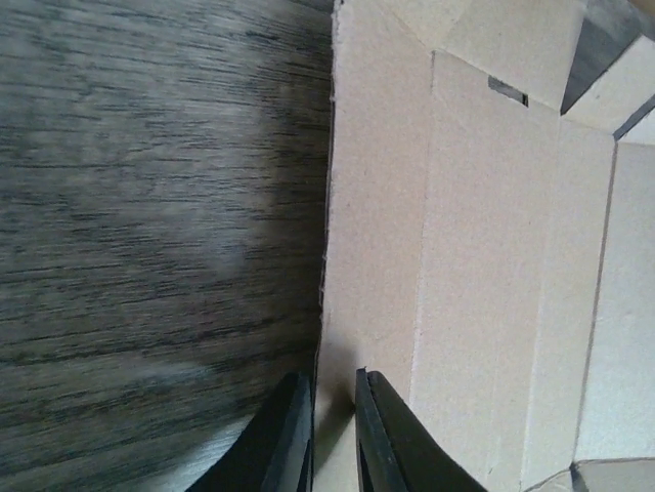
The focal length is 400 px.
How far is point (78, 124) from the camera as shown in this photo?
71 mm

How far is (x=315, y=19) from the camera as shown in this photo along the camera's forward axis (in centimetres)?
9.8

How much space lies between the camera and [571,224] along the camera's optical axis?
19.5 cm

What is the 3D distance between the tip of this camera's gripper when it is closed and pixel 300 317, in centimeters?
2.1

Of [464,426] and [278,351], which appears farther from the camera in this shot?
[464,426]

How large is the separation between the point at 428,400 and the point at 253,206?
0.311 feet

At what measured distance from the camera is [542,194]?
7.00 inches

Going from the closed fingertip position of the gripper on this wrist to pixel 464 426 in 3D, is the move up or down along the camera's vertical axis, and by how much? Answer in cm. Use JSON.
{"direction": "down", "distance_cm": 3.5}

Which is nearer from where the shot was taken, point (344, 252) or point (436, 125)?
point (344, 252)

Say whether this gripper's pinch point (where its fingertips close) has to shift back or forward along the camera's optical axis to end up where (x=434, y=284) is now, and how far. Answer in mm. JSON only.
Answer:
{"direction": "forward", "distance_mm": 43}

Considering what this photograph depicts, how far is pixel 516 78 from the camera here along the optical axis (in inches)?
6.20

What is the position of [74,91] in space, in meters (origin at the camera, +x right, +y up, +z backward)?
(-0.046, 0.028, -0.070)

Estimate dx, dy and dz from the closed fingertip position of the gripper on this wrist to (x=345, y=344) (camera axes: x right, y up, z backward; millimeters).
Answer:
(3, 8, -17)

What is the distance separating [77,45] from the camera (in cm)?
7.0

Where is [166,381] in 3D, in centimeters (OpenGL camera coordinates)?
(-3.5, -2.8, -8.5)

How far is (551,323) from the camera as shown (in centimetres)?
19.2

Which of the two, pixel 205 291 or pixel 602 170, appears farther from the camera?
pixel 602 170

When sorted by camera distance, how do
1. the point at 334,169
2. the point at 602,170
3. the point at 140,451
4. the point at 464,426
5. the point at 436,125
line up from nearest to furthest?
the point at 140,451 < the point at 334,169 < the point at 436,125 < the point at 464,426 < the point at 602,170

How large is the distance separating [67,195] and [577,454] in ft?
0.863

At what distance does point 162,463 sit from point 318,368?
0.041m

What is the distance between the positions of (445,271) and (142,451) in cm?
10.5

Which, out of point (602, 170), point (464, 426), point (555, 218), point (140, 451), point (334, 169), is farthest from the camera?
point (602, 170)

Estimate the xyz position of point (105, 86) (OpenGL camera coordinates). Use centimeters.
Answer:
(-4.2, 3.0, -7.3)

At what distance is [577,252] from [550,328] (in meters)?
0.042

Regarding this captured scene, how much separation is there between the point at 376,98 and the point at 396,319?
0.067m

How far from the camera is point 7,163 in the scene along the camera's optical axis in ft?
0.216

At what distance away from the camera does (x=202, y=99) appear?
84mm
